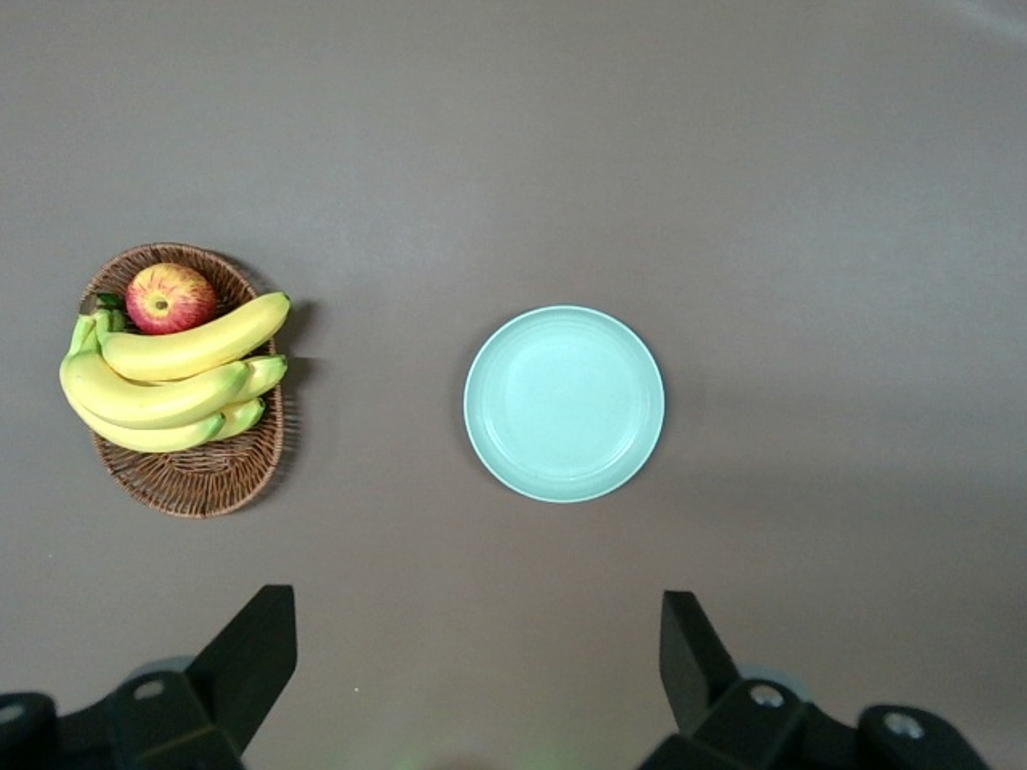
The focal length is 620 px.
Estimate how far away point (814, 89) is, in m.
0.593
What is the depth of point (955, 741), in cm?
9.2
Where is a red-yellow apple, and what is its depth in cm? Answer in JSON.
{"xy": [169, 297], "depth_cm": 57.3}
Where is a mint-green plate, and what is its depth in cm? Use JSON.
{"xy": [565, 385], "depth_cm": 63.7}
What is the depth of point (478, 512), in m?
0.664
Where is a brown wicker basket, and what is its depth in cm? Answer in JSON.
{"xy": [212, 480], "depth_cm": 66.0}
